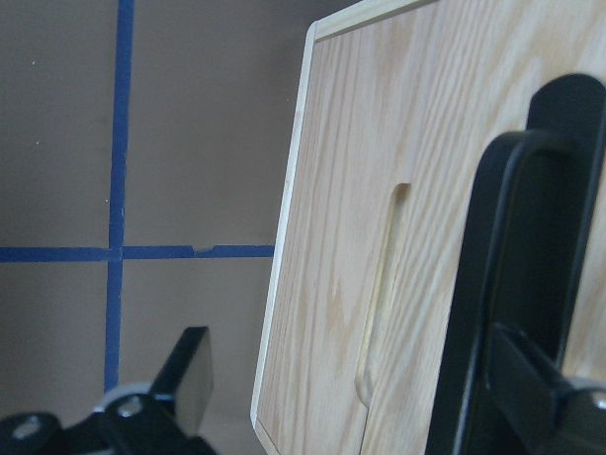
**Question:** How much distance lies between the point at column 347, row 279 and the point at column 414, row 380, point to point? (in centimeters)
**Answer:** 8.1 cm

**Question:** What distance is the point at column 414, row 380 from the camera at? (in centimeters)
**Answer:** 21.3 cm

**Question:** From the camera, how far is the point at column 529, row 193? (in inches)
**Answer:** 5.7 in

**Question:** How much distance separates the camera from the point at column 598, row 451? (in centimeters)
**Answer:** 8.0 cm

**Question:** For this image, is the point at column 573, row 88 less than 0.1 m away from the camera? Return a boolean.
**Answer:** False

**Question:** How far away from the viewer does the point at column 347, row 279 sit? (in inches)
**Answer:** 11.0 in

